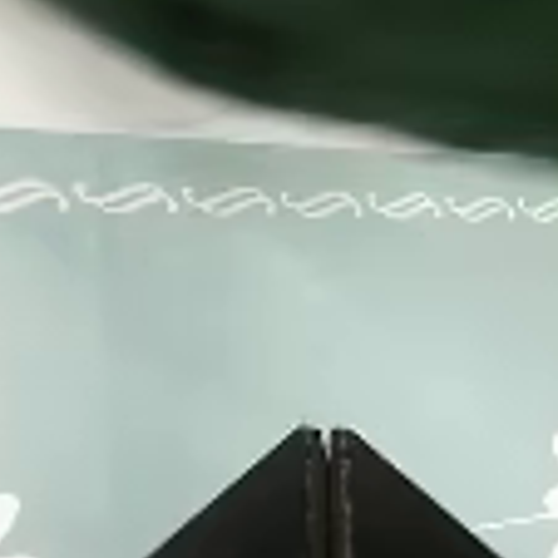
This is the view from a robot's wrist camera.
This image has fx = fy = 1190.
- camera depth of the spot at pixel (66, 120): 0.343 metres
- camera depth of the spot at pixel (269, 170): 0.377 metres
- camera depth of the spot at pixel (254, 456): 0.367 metres
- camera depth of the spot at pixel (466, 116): 0.415 metres
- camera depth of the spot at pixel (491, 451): 0.418 metres
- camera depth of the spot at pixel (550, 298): 0.438 metres
